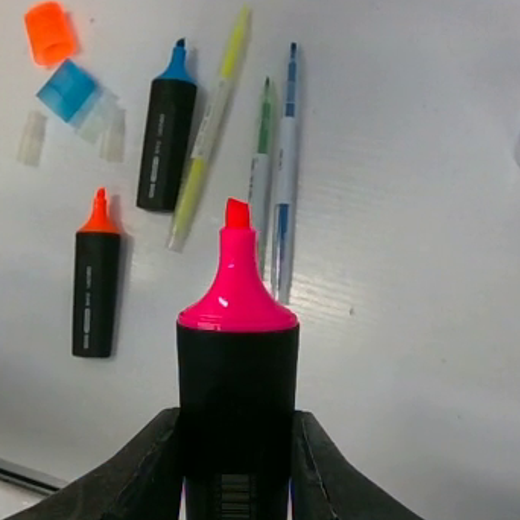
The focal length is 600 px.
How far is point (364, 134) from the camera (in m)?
0.320
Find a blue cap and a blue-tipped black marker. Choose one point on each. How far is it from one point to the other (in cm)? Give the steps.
Blue cap: pixel (72, 87), depth ~ 36.1 cm
Blue-tipped black marker: pixel (174, 88), depth ~ 33.5 cm
Gap in the image plane ~ 6.7 cm
Depth gap = 36.1 - 33.5 = 2.6 cm
Straight-line distance = sqrt(gap in the image plane**2 + depth gap**2) = sqrt(6.7**2 + 2.6**2) = 7.2 cm
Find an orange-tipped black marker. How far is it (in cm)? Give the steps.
Pixel: (99, 239)
Edges: (92, 355), (101, 188)
Size in pixels = sqrt((101 - 92)**2 + (355 - 188)**2) = 167 px
Real size ~ 9.8 cm
Depth = focal length * real size / size in pixels = 600 * 9.8 / 167 = 35.2 cm
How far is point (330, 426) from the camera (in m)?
0.317
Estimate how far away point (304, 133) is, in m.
0.329
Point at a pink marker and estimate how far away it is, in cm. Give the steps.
Pixel: (237, 335)
Edges: (181, 399), (294, 399)
Size in pixels = 294 - 181 = 113 px
Real size ~ 2.6 cm
Depth = focal length * real size / size in pixels = 600 * 2.6 / 113 = 13.8 cm
